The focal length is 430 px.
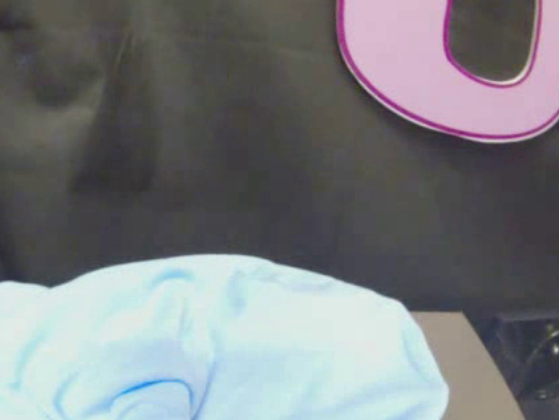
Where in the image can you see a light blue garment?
[222, 374]

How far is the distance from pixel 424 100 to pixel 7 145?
1.406 ft

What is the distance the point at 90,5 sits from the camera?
13.09 inches

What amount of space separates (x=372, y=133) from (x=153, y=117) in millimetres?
214

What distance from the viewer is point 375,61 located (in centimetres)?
39.0

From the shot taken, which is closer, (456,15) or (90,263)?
(456,15)

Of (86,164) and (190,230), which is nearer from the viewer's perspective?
(86,164)

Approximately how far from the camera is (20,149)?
39.5cm

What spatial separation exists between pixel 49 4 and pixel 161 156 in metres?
0.209

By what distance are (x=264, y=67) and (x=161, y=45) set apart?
0.313 feet

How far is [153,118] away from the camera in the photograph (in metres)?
0.401

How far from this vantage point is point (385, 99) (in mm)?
411

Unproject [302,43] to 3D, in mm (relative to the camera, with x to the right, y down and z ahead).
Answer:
(30, -176, 378)

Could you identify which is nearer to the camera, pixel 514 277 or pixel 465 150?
pixel 465 150

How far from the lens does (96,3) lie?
33.2cm

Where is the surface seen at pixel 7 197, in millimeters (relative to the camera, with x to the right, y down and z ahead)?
(-299, -27, 420)

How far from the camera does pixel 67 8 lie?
1.081 feet

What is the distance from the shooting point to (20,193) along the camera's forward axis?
42.0 centimetres
